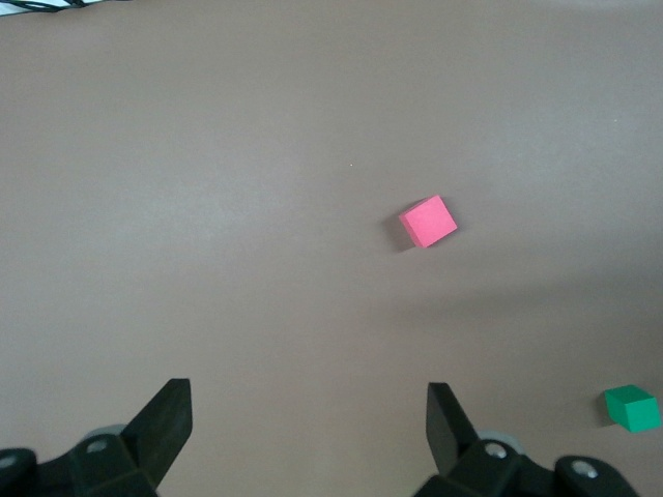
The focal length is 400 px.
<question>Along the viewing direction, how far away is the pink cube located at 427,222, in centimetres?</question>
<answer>Roughly 60.2 cm.</answer>
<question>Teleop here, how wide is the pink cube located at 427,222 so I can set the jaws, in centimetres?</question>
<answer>Roughly 6.7 cm.</answer>
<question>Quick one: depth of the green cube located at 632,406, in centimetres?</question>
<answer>Roughly 62.8 cm.</answer>
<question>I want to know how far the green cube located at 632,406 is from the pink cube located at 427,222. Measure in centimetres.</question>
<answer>Roughly 44.0 cm.</answer>
